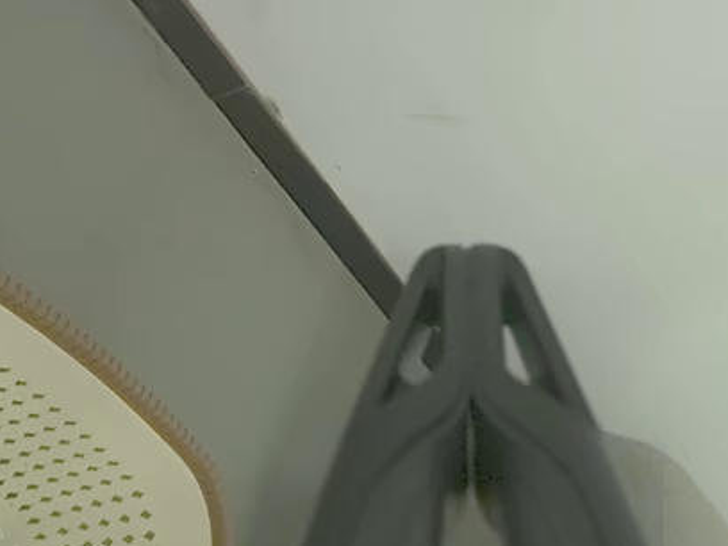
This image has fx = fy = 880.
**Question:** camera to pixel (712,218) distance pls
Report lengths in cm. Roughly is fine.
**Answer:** 84 cm

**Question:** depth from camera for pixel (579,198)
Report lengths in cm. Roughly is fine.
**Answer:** 86 cm

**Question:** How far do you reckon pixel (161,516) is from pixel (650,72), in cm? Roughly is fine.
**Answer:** 52 cm

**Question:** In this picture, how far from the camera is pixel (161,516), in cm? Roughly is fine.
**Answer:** 54 cm

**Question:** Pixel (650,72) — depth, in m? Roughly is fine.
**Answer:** 0.74 m

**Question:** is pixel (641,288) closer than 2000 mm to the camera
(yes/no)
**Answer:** yes

